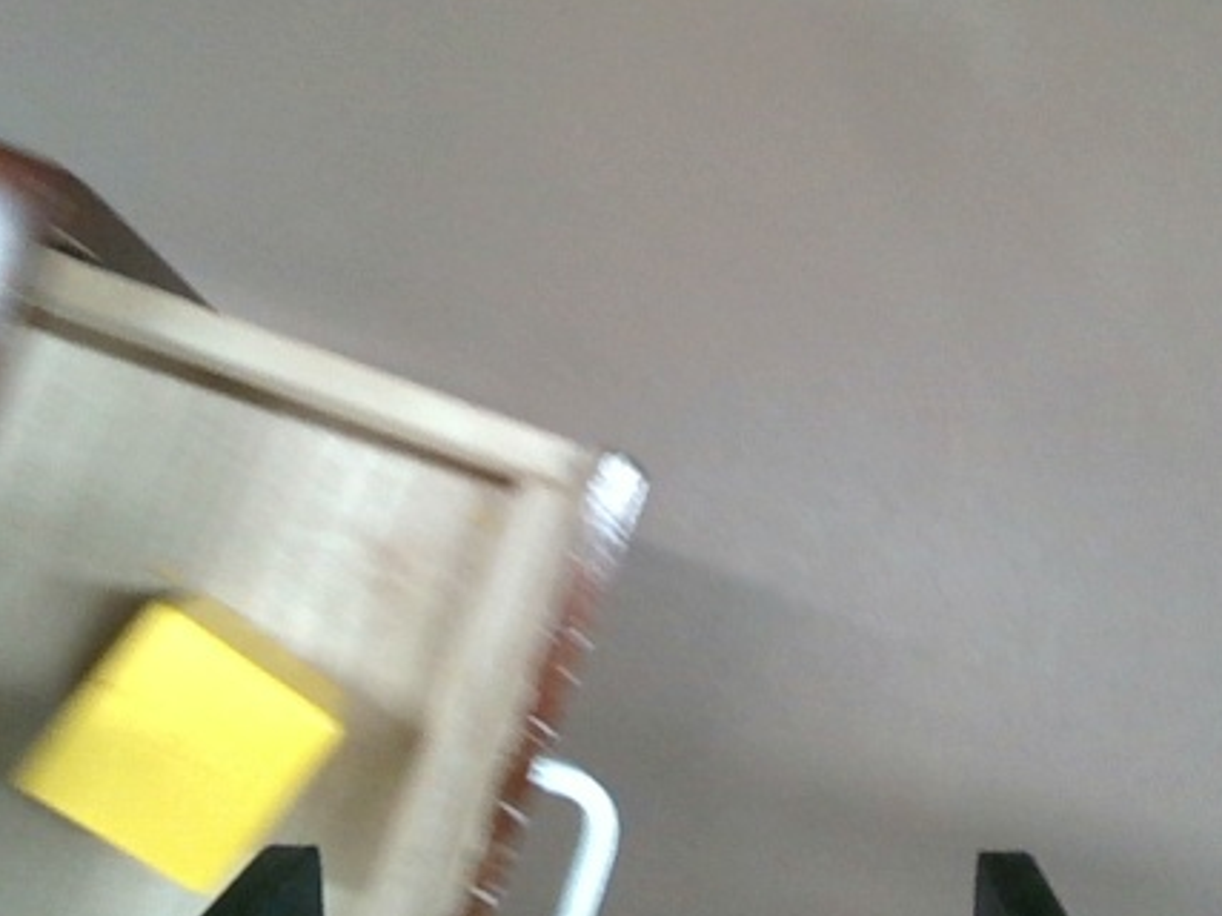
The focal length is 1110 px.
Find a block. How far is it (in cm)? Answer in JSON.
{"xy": [198, 734], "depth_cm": 25.9}
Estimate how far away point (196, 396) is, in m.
0.296
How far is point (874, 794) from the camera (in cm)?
47.0
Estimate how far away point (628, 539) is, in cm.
44.8
